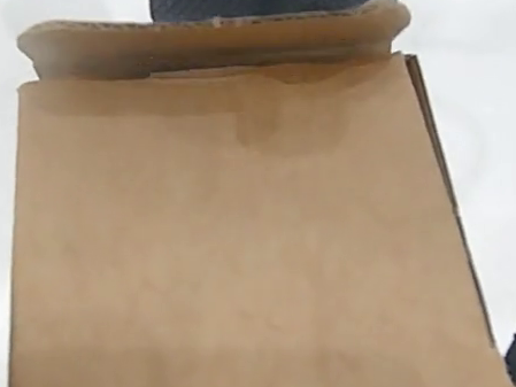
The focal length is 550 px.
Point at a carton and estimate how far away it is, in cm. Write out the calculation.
Location: (236, 263)
Edge pixels: (11, 266), (463, 234)
Size in pixels = √((463 - 11)² + (266 - 234)²) = 453 px
True size ≈ 7.9 cm
Distance from the camera = focal length × true size / size in pixels = 550 × 7.9 / 453 = 9.6 cm
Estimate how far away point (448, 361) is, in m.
0.089
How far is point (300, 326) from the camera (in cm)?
9.1
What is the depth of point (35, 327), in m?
0.090
